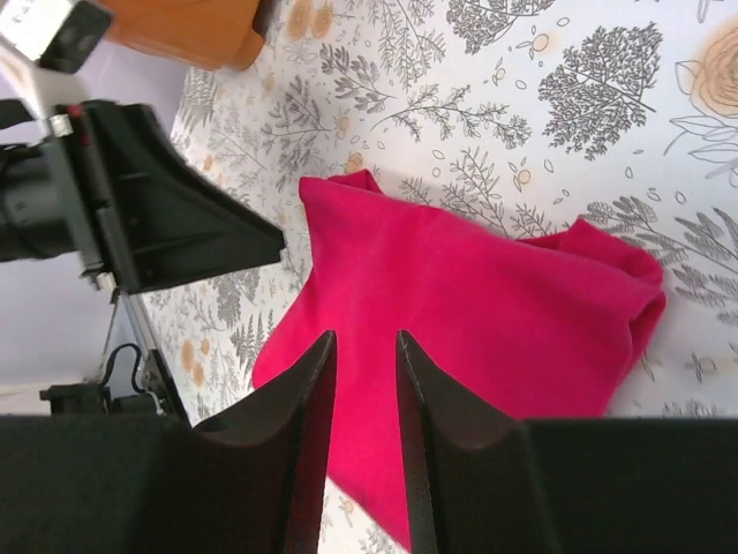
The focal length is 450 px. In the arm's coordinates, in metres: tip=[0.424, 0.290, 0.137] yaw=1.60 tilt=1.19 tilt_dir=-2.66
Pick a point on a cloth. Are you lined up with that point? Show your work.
Cloth: at (539, 323)
Going straight down, the gripper lands at: (518, 338)
Offset right in the picture ~ 0.010 m
Offset up in the picture ~ 0.007 m
Picture right, in the arm's axes = (cos(yaw), sin(yaw)) = (cos(1.60), sin(1.60)) = (-0.029, 1.000)
Picture up, in the arm's axes = (-sin(yaw), cos(yaw)) = (-1.000, -0.029)
Move = offset right * picture right + offset up * picture up = 0.010 * (-0.029, 1.000) + 0.007 * (-1.000, -0.029) = (-0.007, 0.010) m
New position = tip + move = (0.424, 0.290) + (-0.007, 0.010) = (0.417, 0.300) m
Distance to move = sqrt((-0.007)**2 + 0.010**2) = 0.012 m
Lined up (within 0.02 m)? 0.012 < 0.02, so yes
